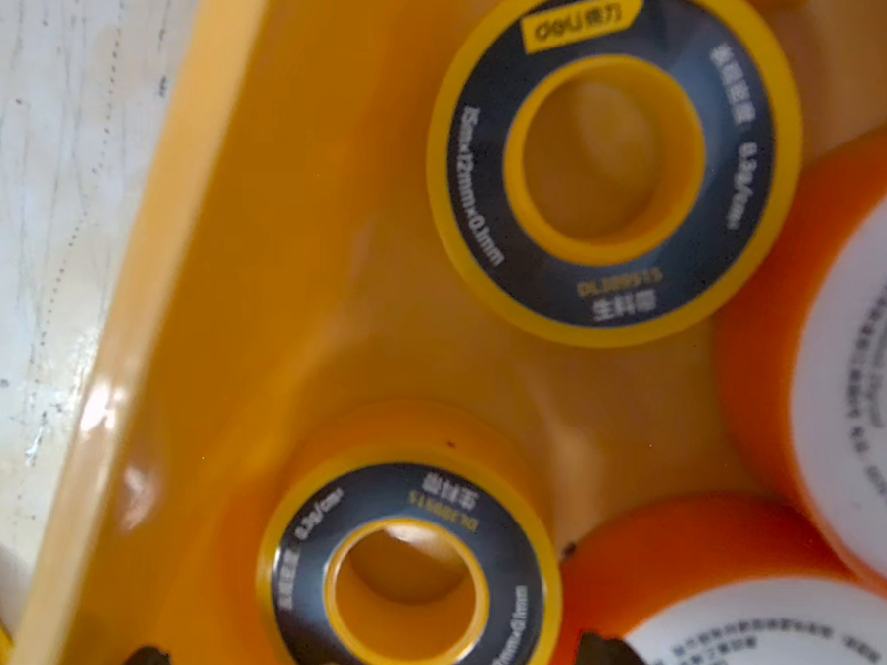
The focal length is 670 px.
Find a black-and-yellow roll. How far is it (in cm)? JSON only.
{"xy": [410, 564], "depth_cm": 13.6}
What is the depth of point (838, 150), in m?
0.112
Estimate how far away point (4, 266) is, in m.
0.137
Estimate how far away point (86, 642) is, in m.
0.080
